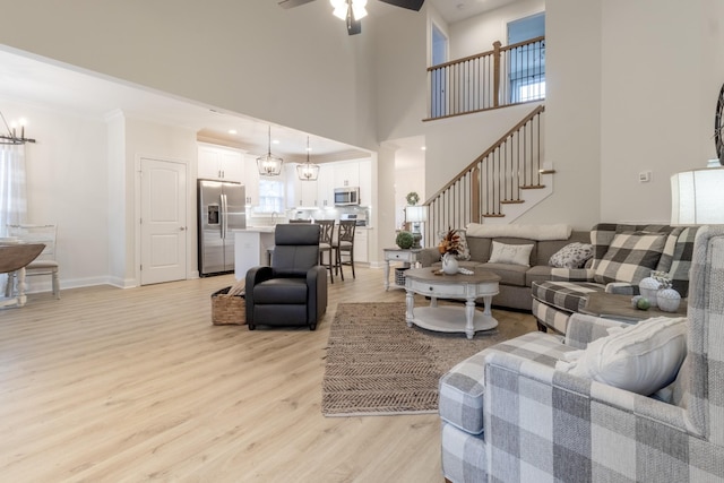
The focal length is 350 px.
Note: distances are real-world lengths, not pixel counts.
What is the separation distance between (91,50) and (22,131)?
2864mm

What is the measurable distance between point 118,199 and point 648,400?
22.1 feet

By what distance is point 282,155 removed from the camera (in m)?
8.66

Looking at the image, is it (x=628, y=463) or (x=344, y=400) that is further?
(x=344, y=400)

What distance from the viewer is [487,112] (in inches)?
226

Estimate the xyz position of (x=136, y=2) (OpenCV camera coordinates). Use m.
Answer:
(-2.23, -2.36, 3.47)

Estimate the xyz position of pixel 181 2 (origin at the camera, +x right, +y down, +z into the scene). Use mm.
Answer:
(-1956, -2587, 3809)

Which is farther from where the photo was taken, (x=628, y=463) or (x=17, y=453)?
(x=17, y=453)

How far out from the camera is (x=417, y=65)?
666 centimetres

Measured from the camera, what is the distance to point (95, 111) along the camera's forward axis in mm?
5434

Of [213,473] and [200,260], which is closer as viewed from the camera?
[213,473]

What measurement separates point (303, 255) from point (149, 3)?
300 cm

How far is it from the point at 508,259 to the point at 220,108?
3.92 m

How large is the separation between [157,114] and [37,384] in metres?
4.55

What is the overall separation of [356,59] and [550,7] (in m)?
3.21

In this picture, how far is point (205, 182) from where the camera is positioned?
6473 mm

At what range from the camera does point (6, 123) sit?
4848 mm

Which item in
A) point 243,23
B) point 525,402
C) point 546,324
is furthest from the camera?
point 243,23

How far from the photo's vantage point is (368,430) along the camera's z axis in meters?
1.76

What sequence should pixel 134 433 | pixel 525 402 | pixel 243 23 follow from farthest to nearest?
1. pixel 243 23
2. pixel 134 433
3. pixel 525 402

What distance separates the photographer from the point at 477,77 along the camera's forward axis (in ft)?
23.0

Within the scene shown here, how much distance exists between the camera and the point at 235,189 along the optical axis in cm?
693

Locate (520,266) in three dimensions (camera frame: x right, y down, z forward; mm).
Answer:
(1873, 293, 4141)
